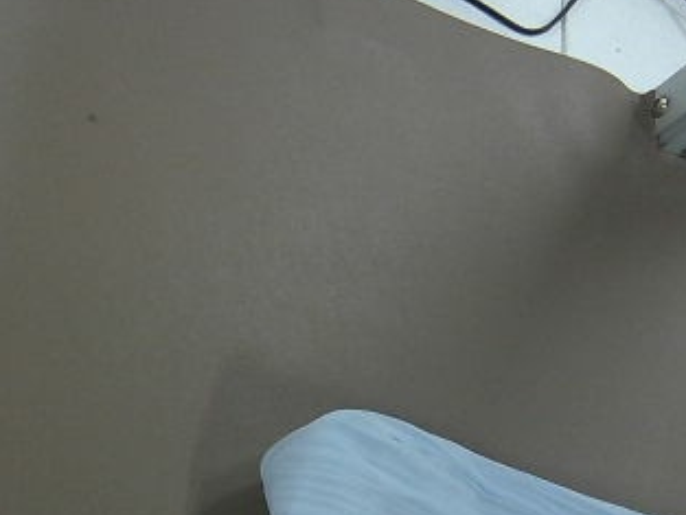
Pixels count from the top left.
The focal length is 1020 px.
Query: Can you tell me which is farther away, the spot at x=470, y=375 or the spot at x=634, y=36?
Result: the spot at x=634, y=36
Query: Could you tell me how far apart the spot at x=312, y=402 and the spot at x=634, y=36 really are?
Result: approximately 45.2 cm
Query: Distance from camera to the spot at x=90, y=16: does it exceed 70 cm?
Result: no
